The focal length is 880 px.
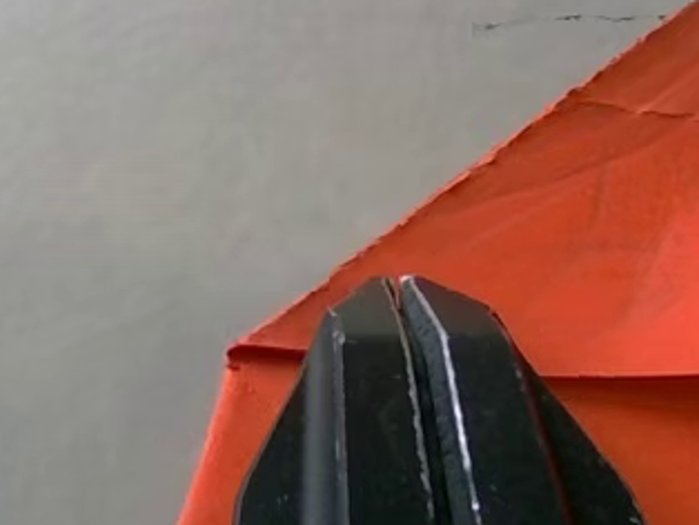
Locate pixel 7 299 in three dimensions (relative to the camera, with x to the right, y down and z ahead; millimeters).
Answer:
(-45, 5, 114)

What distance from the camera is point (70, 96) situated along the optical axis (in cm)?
12.7

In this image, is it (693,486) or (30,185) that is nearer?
(693,486)

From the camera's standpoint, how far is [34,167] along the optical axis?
122mm

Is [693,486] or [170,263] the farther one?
[170,263]

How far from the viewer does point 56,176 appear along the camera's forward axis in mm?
121

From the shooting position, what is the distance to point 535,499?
61 millimetres

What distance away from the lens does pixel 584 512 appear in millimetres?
64

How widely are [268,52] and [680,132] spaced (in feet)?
0.188

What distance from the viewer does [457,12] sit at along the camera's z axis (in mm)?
126

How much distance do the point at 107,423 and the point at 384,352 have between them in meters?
0.047

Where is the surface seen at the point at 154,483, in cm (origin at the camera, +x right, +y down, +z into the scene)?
(-2.3, 2.6, 10.1)

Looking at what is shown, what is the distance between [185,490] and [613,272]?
0.056 m

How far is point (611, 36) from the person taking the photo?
12.1 cm

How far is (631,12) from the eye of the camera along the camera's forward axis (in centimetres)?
12.2

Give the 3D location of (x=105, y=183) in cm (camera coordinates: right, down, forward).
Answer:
(-3.4, -1.1, 12.0)

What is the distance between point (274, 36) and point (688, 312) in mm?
68

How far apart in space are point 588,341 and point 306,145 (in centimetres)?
4.5

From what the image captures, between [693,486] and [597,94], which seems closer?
[693,486]

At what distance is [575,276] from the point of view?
10.6 centimetres
